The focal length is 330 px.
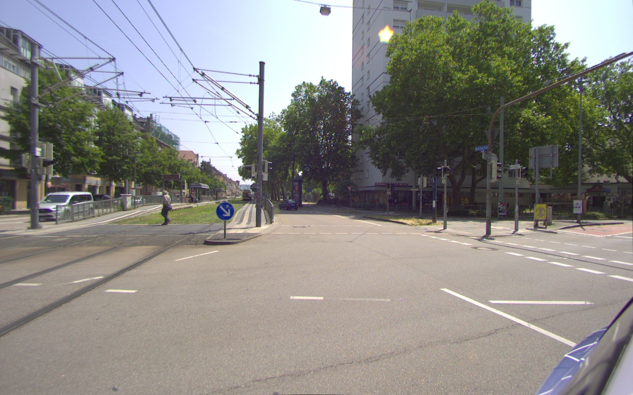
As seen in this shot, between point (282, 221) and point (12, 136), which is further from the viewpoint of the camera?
point (12, 136)

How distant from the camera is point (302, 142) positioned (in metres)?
53.7

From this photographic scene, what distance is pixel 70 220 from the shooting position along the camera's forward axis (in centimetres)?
1784

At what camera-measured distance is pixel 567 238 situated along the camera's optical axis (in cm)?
1340

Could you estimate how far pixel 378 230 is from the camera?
15.5m

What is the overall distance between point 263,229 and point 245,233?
245cm

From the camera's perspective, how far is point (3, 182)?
122 feet

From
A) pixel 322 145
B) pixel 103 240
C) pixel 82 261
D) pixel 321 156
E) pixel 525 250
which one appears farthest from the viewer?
pixel 321 156

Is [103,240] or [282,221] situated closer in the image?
[103,240]

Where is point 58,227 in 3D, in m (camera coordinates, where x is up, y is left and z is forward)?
(-1.49, 11.52, 14.88)

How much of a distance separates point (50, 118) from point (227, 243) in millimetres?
28670

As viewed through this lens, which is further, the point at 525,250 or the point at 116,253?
the point at 525,250

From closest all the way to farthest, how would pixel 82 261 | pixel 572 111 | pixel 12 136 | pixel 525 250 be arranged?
1. pixel 82 261
2. pixel 525 250
3. pixel 572 111
4. pixel 12 136

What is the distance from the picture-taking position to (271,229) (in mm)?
14820

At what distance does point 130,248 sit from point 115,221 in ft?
34.7

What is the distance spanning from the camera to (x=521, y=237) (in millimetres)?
13533

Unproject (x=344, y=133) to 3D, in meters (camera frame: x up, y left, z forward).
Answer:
(9.55, -5.35, 54.03)

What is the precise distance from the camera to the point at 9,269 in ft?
21.3

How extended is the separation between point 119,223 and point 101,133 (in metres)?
34.5

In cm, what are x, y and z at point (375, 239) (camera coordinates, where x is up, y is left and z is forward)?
(-158, -229, 1185)

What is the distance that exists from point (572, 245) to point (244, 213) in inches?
718

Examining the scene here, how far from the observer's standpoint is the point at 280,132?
2525 inches

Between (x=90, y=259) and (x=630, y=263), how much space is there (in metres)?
12.8
